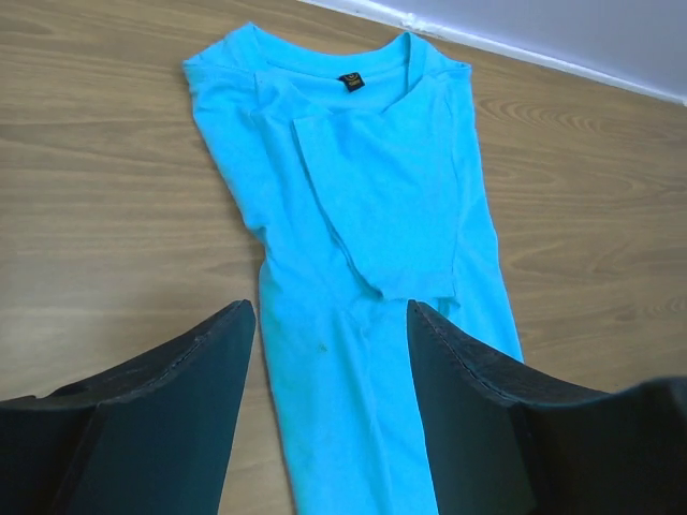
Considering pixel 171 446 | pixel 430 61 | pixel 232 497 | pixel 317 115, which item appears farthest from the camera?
pixel 430 61

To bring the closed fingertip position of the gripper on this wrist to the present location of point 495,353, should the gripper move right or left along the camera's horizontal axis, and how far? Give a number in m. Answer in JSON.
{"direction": "right", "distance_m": 0.040}

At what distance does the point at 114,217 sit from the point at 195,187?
5.8cm

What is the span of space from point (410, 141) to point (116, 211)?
0.795 feet

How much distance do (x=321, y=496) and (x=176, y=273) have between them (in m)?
0.20

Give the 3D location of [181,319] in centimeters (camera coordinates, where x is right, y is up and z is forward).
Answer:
(-11.3, -3.8, 28.8)

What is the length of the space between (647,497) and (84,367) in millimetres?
297

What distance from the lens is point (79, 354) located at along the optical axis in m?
0.26

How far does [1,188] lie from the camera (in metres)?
0.25

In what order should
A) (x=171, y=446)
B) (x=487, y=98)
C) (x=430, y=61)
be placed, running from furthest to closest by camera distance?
1. (x=487, y=98)
2. (x=430, y=61)
3. (x=171, y=446)

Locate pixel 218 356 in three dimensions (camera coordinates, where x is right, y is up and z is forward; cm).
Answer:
(-3.3, -2.4, 10.9)

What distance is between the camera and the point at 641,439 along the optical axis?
3.7cm

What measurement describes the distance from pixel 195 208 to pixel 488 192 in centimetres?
28.6

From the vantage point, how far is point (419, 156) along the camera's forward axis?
1.219ft

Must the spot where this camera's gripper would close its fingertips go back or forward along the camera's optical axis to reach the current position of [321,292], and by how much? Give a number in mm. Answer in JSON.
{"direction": "forward", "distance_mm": 179}

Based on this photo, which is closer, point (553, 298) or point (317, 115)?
point (317, 115)

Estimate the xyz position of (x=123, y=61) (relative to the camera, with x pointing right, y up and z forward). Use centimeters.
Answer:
(-15.6, 14.2, 29.1)

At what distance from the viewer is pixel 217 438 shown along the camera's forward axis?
107mm

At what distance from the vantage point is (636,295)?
0.52 m

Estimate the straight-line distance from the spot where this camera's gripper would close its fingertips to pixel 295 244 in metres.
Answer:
0.17

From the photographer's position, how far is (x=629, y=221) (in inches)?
20.83

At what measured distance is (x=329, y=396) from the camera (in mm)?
323

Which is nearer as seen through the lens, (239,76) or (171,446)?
(171,446)

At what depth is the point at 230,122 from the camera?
309 mm

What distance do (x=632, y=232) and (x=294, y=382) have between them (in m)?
0.48

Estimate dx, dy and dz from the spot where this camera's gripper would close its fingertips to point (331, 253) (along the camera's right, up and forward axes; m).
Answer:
(-0.006, 0.024, 0.184)
